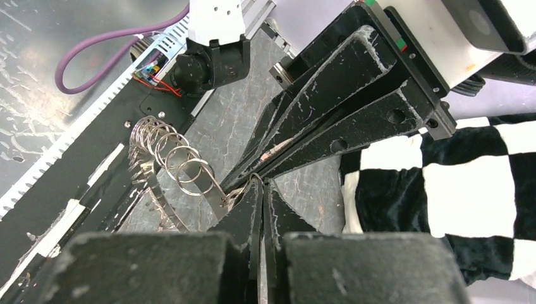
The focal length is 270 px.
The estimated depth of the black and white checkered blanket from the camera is 0.498 meters.
